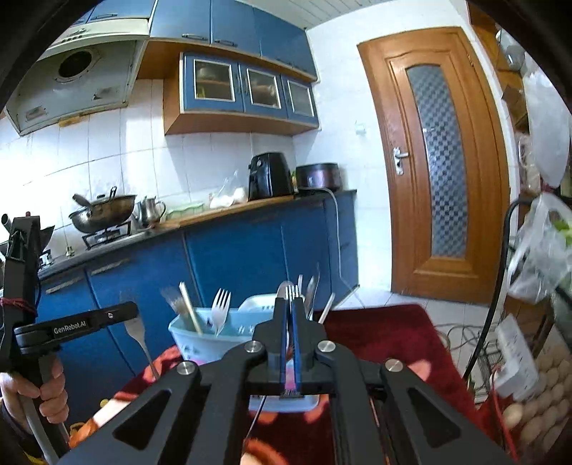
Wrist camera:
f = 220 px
Give the 3D distance separating the box seen at (207, 336) and pixel (441, 207).
A. 2.25 metres
B. 1.43 metres
C. 0.91 metres
B

Give the depth of the box seen at (207, 336) relative to the camera.
A. 0.12 metres
B. 0.23 metres
B

How far from the camera would you say pixel (169, 339) is?
A. 0.69 metres
B. 1.22 metres
A

Depth to pixel (397, 277), please.
A. 0.94 metres
B. 1.44 metres
B

How far apart are pixel (395, 260) and pixel (388, 292) in real space, point to point?
A. 0.07 metres
B. 0.14 metres
C. 0.29 metres
D. 0.04 metres
C

